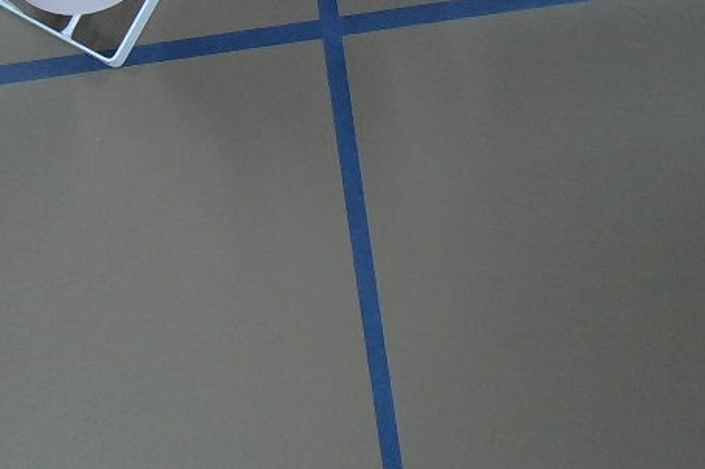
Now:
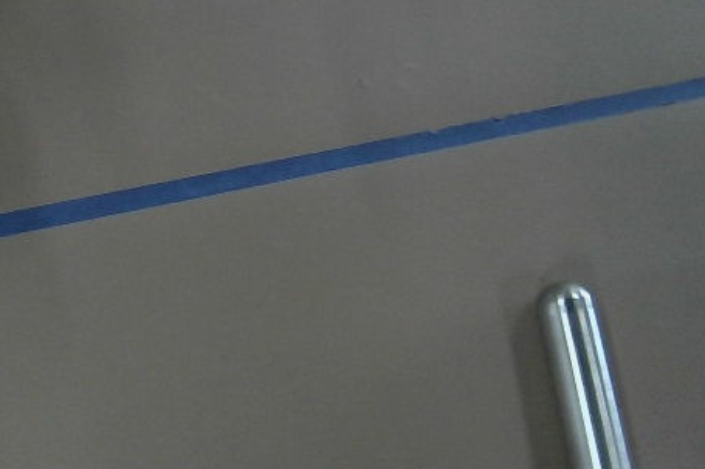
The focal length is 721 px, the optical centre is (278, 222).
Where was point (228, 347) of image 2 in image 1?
[587, 129]
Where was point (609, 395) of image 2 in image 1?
out of view
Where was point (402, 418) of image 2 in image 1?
out of view
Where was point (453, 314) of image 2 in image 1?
out of view
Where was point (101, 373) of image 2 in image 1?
[482, 142]
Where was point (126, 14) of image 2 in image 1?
out of view
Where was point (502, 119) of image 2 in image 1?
out of view
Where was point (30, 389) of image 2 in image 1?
[426, 149]
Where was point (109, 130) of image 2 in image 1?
out of view
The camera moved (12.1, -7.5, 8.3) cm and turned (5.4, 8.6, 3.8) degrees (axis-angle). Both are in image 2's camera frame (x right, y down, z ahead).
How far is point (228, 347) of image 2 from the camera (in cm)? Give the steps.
In image 1: (587, 129)
Lens distortion: small
With the camera's turn undone = (587, 129) rotated by (-5.4, -8.6, -3.8) degrees = (460, 185)
Parallax in x = 460 - 228 = 232 px
Pixels from centre = 460 - 278 = 182 px
Depth = (focal length * move right - pixels from centre * move ahead) / parallax = (721 * 12.1 - 182 * 8.3) / 232 = (8724.1 - 1510.6) / 232 = 7213.5 / 232 = 31.1 cm
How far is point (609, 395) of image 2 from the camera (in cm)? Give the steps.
In image 1: out of view, so can't triangulate
Depth by eye: about 33.0 cm
